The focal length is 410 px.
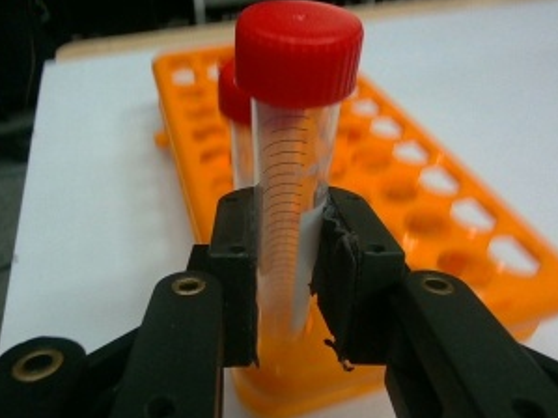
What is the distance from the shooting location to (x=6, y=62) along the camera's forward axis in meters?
1.174

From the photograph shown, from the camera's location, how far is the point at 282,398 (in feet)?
0.407

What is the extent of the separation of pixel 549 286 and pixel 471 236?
0.098 feet

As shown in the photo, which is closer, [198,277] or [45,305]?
[198,277]

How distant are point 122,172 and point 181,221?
6.4 centimetres

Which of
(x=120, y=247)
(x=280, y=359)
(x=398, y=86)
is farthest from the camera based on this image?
(x=398, y=86)

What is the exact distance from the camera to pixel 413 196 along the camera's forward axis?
17.8cm

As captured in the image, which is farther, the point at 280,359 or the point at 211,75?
the point at 211,75

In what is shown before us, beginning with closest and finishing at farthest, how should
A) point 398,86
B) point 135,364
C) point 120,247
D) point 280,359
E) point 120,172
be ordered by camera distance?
1. point 135,364
2. point 280,359
3. point 120,247
4. point 120,172
5. point 398,86

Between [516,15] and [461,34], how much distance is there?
0.314 feet

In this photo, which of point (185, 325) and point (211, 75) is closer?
point (185, 325)

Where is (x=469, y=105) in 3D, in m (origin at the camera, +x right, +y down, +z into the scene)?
(0.150, -0.082, 0.332)

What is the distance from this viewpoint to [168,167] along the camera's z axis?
0.869 feet

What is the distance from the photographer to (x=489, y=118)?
31.7 centimetres

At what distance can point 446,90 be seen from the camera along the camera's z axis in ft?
1.143

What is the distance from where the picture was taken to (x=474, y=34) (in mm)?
439

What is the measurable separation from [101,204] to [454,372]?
0.226 metres

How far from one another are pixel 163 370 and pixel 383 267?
0.142 feet

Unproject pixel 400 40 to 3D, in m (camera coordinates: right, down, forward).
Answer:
(0.124, -0.174, 0.426)

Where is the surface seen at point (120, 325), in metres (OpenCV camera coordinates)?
(-0.073, 0.054, 0.181)

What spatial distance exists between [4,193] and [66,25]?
990 mm

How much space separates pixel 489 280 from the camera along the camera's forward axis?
146 mm

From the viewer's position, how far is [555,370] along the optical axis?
6.6cm
